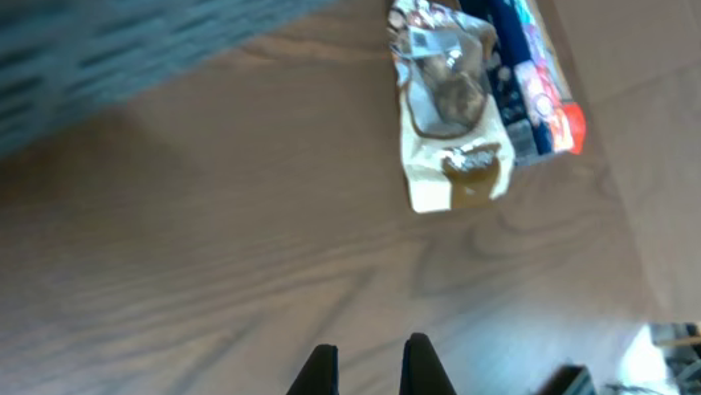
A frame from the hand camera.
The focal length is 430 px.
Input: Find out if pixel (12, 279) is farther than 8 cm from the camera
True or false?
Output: True.
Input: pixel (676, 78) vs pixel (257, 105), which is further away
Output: Pixel (676, 78).
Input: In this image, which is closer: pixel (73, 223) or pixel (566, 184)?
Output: Pixel (73, 223).
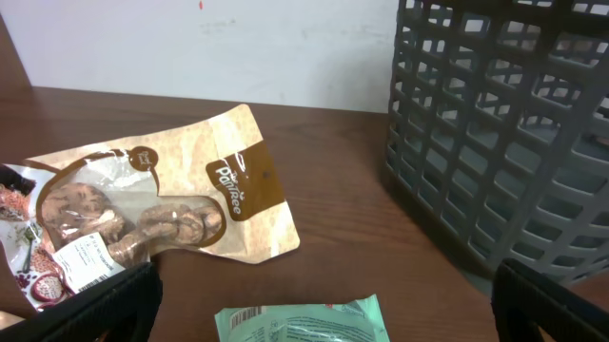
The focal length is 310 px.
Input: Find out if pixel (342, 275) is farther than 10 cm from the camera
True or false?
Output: True.
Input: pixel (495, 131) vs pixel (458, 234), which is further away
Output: Pixel (458, 234).
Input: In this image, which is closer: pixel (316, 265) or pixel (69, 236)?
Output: Pixel (69, 236).
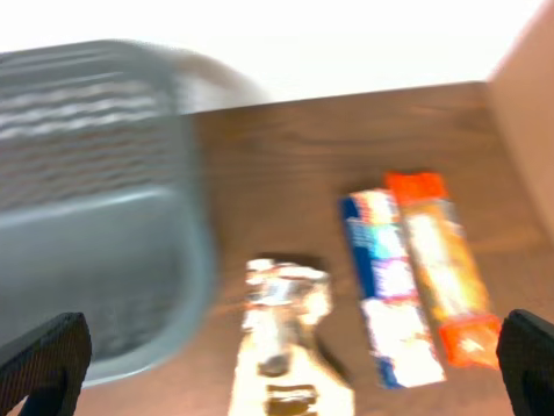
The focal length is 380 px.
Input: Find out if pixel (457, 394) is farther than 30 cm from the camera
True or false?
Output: True.
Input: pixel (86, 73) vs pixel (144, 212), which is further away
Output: Pixel (144, 212).
